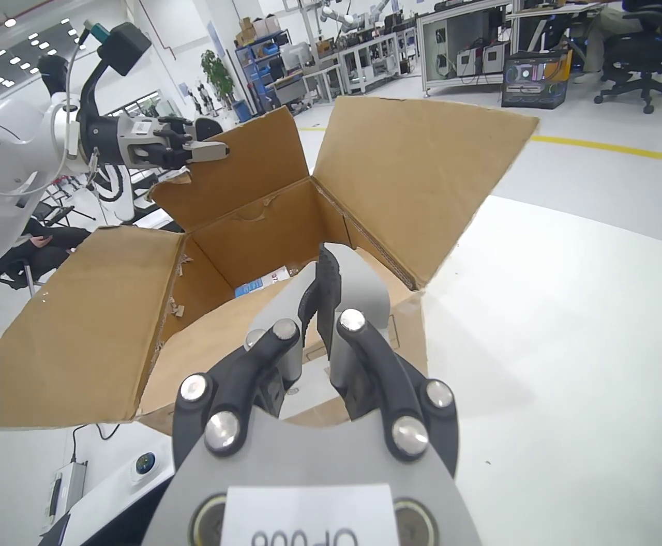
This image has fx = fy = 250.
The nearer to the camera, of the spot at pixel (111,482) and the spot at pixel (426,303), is the spot at pixel (426,303).
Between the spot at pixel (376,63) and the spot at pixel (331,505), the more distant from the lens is the spot at pixel (376,63).
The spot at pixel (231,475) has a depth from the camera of 5.0 cm.
